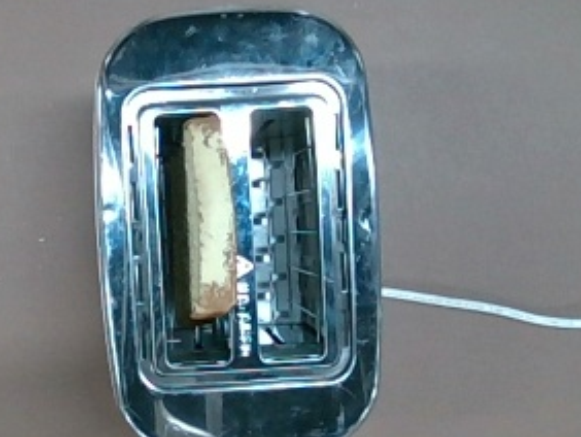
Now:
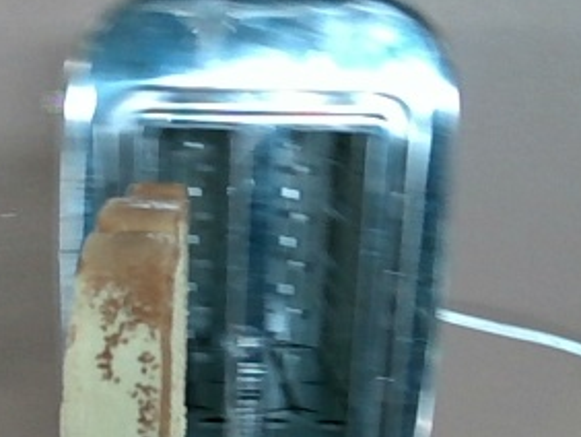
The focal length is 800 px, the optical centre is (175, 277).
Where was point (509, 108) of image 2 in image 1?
[429, 124]
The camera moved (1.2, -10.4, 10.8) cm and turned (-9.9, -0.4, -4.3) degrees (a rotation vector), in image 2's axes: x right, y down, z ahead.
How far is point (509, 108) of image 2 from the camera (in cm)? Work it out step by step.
Match in image 1: (429, 124)
Lens distortion: small
Corrected for the turn = (429, 124) rotated by (9.9, 0.4, 4.3) degrees = (464, -5)
Disparity in y = -5 − 108 = -113 px
Pixels from centre = -5 − 277 = -282 px
Depth = (focal length × move down − pixels from centre × move ahead) / disparity = (800 × (-10.4) − (-282) × 10.8) / (-113) = (-8320 − (-3045.6)) / (-113) = -5274.4 / (-113) = 46.7 cm
